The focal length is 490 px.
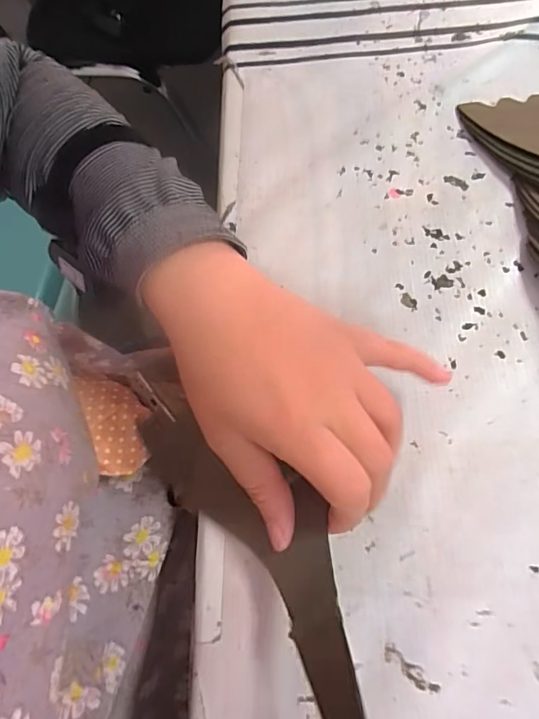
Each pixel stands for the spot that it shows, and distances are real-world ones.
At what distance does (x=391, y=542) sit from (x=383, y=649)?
4.4 cm

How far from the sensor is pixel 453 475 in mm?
285

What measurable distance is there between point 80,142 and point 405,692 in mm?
334

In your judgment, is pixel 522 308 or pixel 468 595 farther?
pixel 522 308

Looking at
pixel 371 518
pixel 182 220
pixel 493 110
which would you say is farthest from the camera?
pixel 493 110

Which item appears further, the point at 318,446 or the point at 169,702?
the point at 169,702

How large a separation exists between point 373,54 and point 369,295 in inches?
9.19

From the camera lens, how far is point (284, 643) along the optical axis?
27.8 centimetres

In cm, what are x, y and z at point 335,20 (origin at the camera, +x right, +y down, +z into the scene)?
(6.1, -31.5, 38.9)

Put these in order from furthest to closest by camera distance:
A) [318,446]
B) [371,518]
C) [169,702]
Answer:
[169,702] → [371,518] → [318,446]

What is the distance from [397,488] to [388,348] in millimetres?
77

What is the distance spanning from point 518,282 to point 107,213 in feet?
0.842

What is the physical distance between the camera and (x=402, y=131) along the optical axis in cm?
34.4

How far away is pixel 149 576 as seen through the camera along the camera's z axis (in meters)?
0.310

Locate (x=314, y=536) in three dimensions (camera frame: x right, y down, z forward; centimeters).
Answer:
(2.3, 7.8, 26.1)

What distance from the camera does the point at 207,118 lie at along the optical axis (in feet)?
3.004

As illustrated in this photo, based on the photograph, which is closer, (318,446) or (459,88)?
(318,446)

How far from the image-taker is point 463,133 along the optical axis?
1.119ft

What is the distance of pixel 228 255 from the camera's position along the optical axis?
260mm

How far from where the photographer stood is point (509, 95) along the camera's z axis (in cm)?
34.4

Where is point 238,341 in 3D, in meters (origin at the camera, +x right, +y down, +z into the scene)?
(-0.014, -0.012, 0.237)

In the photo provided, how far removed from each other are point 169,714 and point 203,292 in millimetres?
284

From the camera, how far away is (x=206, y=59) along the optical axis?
830 millimetres
